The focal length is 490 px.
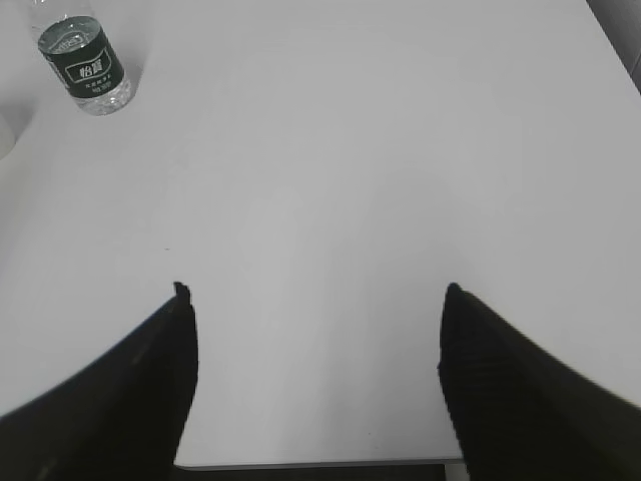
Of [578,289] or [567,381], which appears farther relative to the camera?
[578,289]

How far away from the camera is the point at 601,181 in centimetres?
40.2

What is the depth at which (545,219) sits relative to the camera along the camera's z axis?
387 millimetres

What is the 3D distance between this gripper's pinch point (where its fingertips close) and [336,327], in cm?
23.8

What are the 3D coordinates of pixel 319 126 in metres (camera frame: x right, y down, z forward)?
(-0.002, -0.092, 0.472)

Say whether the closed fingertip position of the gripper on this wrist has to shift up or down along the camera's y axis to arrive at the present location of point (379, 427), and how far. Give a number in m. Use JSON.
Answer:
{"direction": "down", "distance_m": 0.105}

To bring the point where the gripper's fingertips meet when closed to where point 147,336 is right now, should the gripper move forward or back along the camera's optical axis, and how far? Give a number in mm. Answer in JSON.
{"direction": "back", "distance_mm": 26}

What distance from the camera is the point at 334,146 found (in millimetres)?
456

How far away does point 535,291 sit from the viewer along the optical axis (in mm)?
354

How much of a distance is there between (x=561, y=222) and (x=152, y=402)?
365 millimetres

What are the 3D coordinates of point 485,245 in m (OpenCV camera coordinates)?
(0.125, 0.018, 0.380)

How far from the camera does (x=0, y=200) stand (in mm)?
458

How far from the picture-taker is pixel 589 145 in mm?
425

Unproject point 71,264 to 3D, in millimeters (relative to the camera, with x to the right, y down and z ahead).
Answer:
(-207, 35, 409)

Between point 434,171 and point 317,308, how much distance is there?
160 mm

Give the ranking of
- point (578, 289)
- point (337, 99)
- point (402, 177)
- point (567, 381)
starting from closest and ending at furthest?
point (567, 381) < point (578, 289) < point (402, 177) < point (337, 99)

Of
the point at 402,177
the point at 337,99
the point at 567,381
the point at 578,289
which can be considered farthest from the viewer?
the point at 337,99

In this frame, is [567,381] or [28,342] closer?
[567,381]

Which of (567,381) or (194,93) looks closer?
(567,381)

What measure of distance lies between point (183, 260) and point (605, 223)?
33.1 cm

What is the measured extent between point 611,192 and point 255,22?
419 millimetres

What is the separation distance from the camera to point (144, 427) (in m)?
0.09

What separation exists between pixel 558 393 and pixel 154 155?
17.70 inches

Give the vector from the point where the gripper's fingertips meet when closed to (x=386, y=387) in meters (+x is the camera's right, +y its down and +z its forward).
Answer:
(0.043, 0.084, 0.206)

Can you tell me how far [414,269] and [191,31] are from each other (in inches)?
15.90

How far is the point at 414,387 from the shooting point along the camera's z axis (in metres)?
0.33

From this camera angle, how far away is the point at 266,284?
37.9 centimetres
